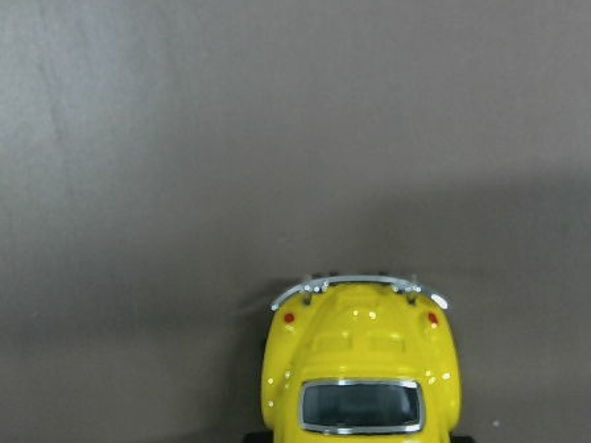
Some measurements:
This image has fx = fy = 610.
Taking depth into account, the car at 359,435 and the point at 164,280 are 0.067 metres apart.
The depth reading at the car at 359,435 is 0.119 metres.
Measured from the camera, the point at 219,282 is 0.157 metres away.
